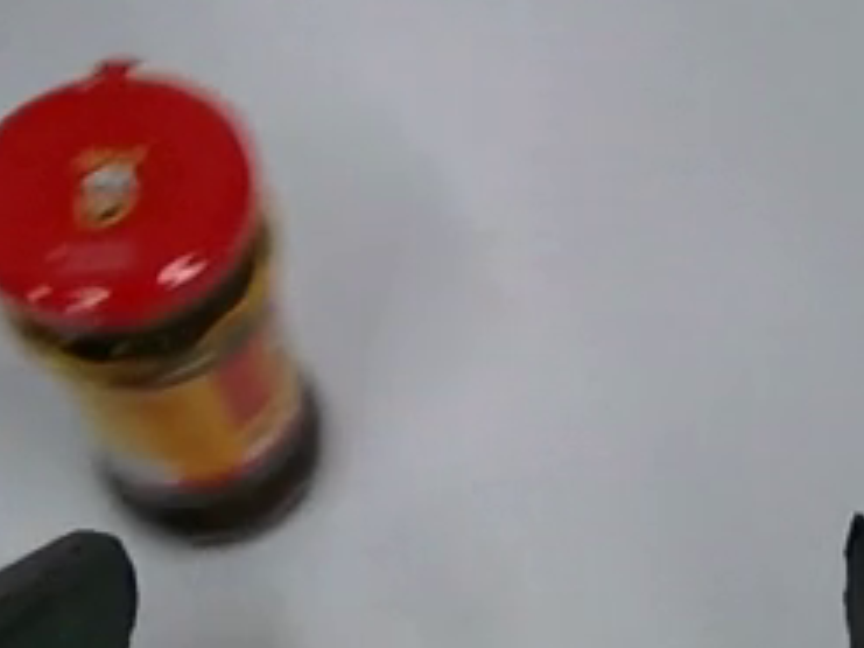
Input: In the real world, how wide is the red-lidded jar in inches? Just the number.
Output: 2.2
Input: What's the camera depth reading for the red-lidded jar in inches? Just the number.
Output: 11.9
